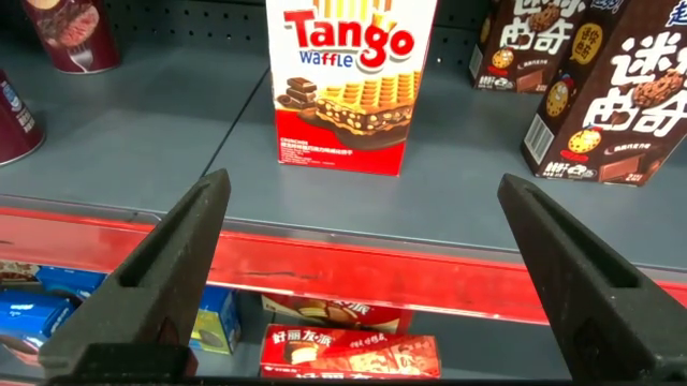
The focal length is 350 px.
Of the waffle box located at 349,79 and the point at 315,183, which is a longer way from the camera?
The point at 315,183, by depth.
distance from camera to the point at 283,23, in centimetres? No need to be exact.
Roughly 21 cm from the viewpoint.
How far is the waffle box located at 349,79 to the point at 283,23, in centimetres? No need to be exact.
Close to 5 cm.
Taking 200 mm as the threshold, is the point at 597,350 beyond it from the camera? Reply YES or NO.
NO.
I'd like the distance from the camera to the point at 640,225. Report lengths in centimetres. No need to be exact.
The camera is 25 cm from the point at 640,225.
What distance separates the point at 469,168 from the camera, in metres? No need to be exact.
Approximately 0.29 m.
